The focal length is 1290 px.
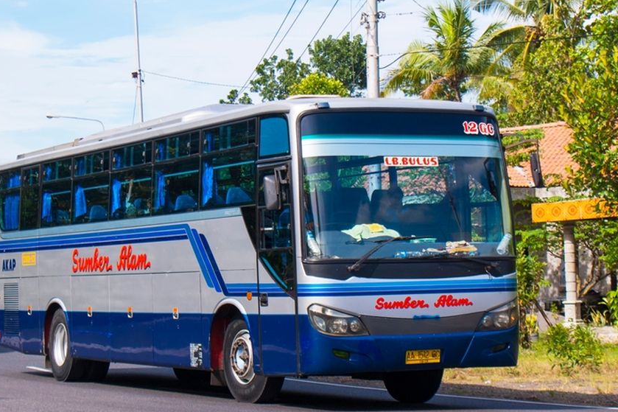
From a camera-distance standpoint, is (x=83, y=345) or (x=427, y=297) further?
(x=83, y=345)

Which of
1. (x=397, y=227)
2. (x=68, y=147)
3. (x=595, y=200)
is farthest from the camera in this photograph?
(x=595, y=200)

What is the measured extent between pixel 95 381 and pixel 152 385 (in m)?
1.31

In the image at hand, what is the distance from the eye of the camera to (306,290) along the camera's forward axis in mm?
13817

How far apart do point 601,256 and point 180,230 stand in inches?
783

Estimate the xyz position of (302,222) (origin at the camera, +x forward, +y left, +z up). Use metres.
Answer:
(13.89, 0.07, -0.17)

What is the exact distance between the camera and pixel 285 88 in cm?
6709

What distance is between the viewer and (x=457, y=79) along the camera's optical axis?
46.9 m

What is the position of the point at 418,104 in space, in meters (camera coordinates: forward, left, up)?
(14.75, -1.23, 1.15)

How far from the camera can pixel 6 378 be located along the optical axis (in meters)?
20.2

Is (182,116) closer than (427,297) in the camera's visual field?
No

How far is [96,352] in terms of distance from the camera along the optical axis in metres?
18.7

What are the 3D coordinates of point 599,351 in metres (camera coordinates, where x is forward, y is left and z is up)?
(20.01, -4.46, -2.24)

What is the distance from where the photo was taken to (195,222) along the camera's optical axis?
16.2 metres

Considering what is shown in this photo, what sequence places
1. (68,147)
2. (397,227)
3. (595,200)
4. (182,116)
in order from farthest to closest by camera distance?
(595,200), (68,147), (182,116), (397,227)

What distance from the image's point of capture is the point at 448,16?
45611 millimetres

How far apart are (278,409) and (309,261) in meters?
1.91

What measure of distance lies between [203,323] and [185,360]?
2.15ft

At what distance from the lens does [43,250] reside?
2060 centimetres

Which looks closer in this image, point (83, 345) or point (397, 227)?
point (397, 227)

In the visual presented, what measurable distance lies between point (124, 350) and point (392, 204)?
18.5 ft

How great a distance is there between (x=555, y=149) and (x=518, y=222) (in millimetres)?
5193

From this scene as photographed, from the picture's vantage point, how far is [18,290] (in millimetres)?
21569
